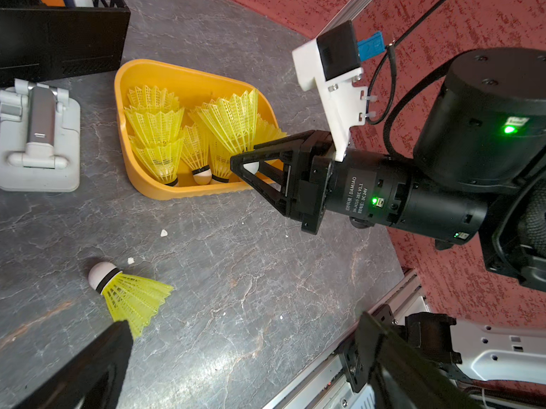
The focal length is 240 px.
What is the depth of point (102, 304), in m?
0.245
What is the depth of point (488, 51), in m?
0.150
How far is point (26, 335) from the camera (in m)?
0.208
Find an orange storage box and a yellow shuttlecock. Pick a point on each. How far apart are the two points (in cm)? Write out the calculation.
Orange storage box: at (195, 86), depth ~ 34.9 cm
Yellow shuttlecock: at (134, 295), depth ~ 22.8 cm
Difference across the image ~ 24.4 cm
Depth difference = 34.9 - 22.8 = 12.1 cm
Total distance = sqrt(difference across the image**2 + depth difference**2) = sqrt(24.4**2 + 12.1**2) = 27.2 cm
